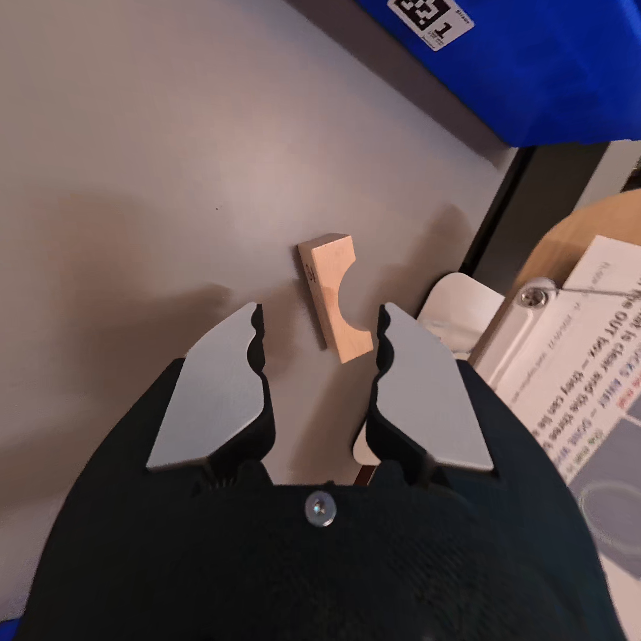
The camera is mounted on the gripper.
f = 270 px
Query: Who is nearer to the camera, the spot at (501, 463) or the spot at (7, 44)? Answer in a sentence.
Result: Looking at the spot at (501, 463) and the spot at (7, 44), what sits nearer the lens is the spot at (501, 463).
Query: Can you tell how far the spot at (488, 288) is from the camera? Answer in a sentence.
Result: The spot at (488, 288) has a depth from the camera of 0.276 m.
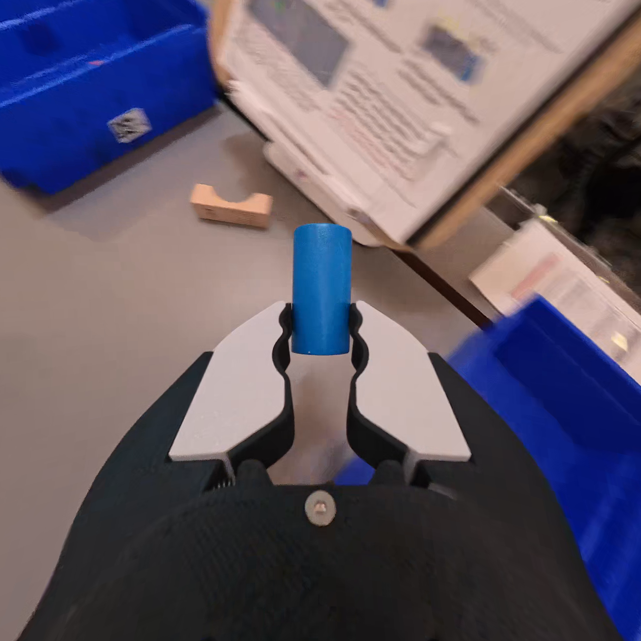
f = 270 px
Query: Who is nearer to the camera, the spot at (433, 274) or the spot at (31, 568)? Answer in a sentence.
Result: Looking at the spot at (433, 274) and the spot at (31, 568), what sits nearer the lens is the spot at (31, 568).
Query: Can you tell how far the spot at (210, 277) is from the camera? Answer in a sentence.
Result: The spot at (210, 277) has a depth from the camera of 0.331 m.
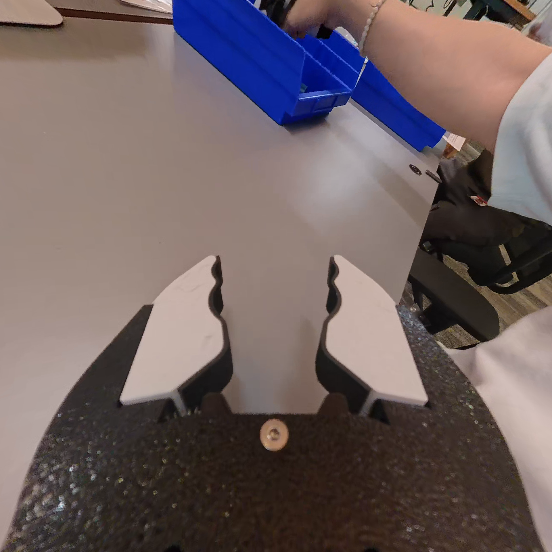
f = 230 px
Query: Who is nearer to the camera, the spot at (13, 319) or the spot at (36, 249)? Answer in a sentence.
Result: Looking at the spot at (13, 319) and the spot at (36, 249), what sits nearer the lens is the spot at (13, 319).
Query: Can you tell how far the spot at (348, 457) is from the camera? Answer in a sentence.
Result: The spot at (348, 457) has a depth from the camera of 0.046 m.
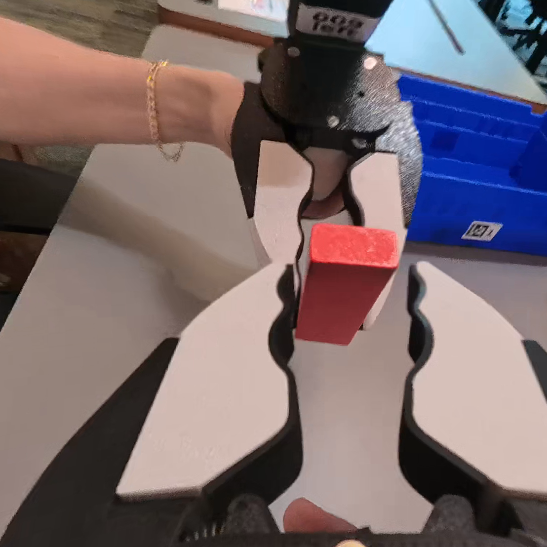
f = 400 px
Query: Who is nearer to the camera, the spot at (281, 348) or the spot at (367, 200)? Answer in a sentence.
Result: Looking at the spot at (281, 348) and the spot at (367, 200), what sits nearer the lens is the spot at (281, 348).
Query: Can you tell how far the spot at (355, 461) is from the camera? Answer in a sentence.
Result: The spot at (355, 461) has a depth from the camera of 0.291 m.
